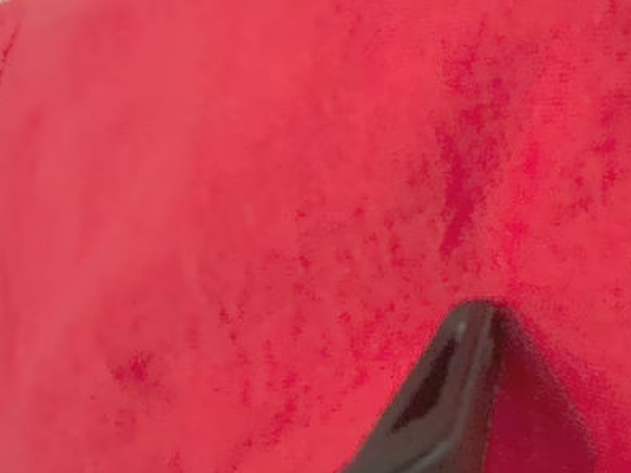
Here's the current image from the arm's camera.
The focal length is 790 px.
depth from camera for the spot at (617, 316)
About 8.6 centimeters.

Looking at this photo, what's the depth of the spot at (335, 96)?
11.0 centimeters, roughly.

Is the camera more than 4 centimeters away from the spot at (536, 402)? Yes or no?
yes

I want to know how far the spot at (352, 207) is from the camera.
It's about 10.8 centimeters away.

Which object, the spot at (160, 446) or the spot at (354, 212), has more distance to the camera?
It's the spot at (160, 446).

